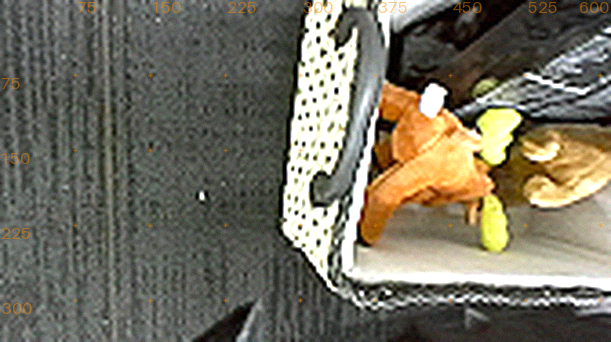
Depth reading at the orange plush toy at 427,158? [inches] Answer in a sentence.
That's 11.7 in.
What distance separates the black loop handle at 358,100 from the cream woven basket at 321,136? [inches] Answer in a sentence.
It's about 4.1 in.
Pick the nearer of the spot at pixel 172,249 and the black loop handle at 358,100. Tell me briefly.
the black loop handle at 358,100
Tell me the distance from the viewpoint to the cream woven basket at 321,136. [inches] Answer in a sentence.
It's about 11.6 in away.
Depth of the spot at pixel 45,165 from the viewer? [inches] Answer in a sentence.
The spot at pixel 45,165 sits about 12.8 in away.
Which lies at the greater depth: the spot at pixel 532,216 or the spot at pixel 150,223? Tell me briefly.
Farther: the spot at pixel 532,216
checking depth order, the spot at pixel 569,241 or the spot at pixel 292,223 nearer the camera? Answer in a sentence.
It looks like the spot at pixel 292,223 is nearer.
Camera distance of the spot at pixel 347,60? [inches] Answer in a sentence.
I'd estimate 10.2 in.
